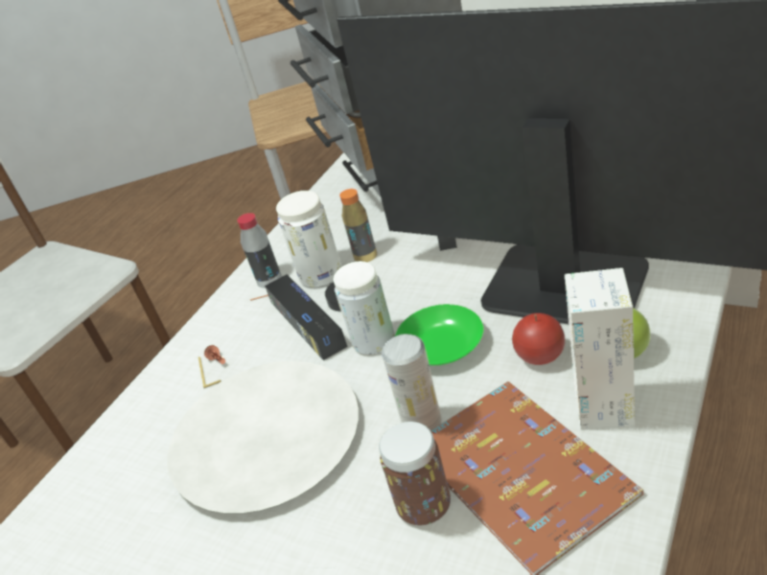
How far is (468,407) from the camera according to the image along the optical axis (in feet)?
3.263

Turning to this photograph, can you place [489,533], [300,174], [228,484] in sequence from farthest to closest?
1. [300,174]
2. [228,484]
3. [489,533]

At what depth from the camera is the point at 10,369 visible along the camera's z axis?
179.5cm

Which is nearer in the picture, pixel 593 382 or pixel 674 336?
pixel 593 382

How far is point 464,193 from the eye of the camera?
3.707 ft

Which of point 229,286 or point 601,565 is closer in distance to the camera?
point 601,565

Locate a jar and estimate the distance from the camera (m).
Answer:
[309,239], 1.226 m

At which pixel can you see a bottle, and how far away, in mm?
(258, 250), 1273 mm

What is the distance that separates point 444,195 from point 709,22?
43.6cm

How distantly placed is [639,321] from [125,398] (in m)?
0.750

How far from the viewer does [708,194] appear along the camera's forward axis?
0.959 metres

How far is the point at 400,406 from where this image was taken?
960 mm

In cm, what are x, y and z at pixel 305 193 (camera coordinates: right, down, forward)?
(-12.6, -15.2, 124.6)

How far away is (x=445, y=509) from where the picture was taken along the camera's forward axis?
34.53 inches

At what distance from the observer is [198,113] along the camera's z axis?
135.35 inches

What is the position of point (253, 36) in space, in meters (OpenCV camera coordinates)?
(-0.449, -0.867, 2.669)

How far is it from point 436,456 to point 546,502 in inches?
5.44

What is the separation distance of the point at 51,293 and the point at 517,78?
58.71 inches

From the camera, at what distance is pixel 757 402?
183.9 centimetres
